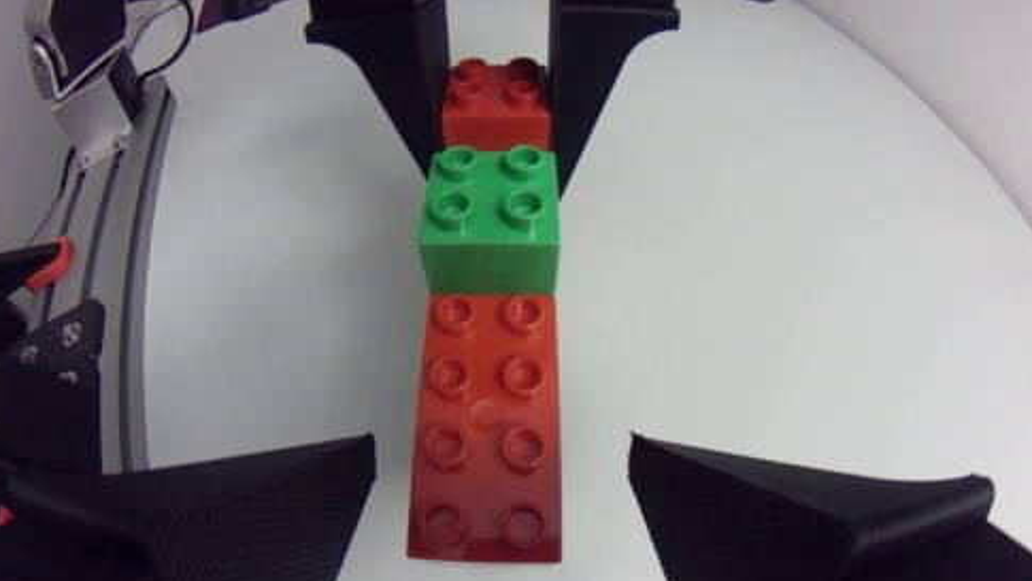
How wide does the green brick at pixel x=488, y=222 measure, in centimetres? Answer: 3.0 centimetres
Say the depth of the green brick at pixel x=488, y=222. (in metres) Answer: 0.106 metres
